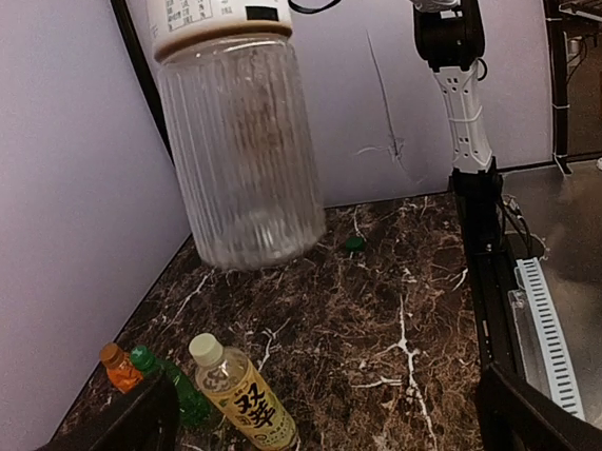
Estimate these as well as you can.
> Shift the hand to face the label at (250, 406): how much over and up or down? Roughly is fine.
76 millimeters to the left, 245 millimeters down.
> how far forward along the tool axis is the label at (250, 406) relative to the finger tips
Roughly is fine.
152 millimeters.
